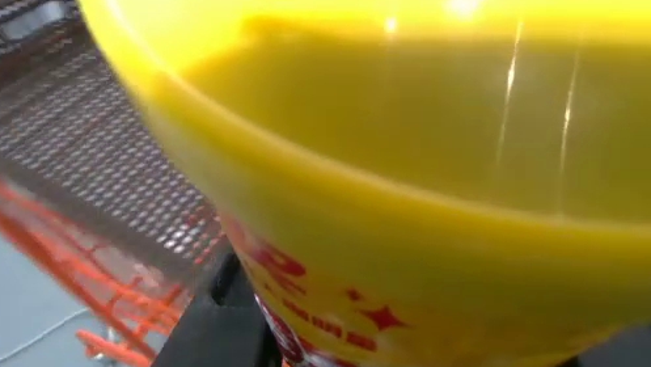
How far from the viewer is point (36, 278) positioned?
3.954 ft

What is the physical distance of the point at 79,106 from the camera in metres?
0.495

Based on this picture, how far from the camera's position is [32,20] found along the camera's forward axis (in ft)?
1.694

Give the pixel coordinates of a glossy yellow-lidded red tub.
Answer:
[463, 157]

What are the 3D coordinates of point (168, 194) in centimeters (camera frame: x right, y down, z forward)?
(-15.5, 1.2, 43.8)

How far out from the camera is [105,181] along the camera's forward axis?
44.0 cm

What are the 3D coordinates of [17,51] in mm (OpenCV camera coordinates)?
(-344, -147, 510)

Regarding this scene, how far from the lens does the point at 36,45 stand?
0.523 m

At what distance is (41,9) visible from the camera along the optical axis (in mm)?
521

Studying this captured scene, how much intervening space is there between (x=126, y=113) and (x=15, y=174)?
0.477 ft

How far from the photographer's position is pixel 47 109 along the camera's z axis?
48.9 centimetres

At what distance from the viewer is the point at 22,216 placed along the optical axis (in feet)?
1.441
